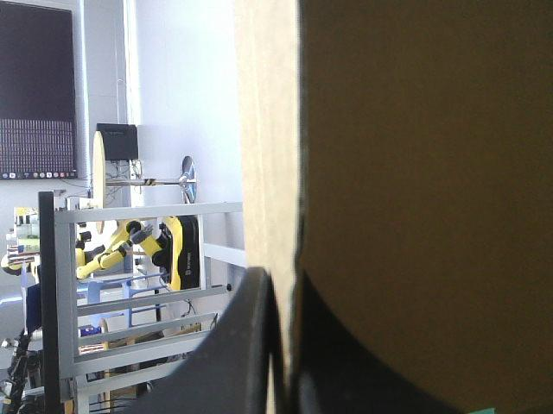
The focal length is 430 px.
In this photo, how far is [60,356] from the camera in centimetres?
136.3

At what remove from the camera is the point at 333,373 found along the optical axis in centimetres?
6.8

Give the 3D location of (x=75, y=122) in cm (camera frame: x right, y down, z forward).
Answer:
(-196.1, -63.6, 428.2)

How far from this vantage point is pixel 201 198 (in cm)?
277.9

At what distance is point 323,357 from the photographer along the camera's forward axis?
0.241 ft

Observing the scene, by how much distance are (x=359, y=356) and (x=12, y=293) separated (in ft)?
13.664

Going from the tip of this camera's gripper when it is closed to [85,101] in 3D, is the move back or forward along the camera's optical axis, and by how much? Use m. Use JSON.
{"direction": "forward", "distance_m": 4.110}

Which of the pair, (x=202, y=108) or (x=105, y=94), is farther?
(x=105, y=94)

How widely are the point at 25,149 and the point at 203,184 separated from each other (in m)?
2.346

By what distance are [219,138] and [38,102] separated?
8.400 feet

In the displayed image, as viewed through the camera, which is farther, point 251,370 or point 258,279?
point 258,279

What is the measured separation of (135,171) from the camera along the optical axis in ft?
13.568

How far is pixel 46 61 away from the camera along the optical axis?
413.4 cm

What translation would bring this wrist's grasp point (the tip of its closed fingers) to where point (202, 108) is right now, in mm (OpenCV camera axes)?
(-448, -526, 2594)

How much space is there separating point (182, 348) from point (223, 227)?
3.182 feet

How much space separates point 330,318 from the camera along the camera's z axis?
0.287 ft

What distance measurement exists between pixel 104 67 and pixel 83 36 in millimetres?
339

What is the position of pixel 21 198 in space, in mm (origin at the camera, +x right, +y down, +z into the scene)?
(-2384, 124, 4090)

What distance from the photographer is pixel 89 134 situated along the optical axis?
425.1 centimetres

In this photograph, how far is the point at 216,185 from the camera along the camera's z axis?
2576 mm

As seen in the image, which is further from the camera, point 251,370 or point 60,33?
point 60,33

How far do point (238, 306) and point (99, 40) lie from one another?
15.519 feet

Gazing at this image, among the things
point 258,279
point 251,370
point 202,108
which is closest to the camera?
point 251,370

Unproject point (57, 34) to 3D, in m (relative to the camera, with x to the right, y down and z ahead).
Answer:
(-2.087, -1.467, 4.183)

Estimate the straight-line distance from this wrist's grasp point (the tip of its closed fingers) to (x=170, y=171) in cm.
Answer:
325.6

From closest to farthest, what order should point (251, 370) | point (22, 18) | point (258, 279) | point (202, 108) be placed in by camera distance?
1. point (251, 370)
2. point (258, 279)
3. point (202, 108)
4. point (22, 18)
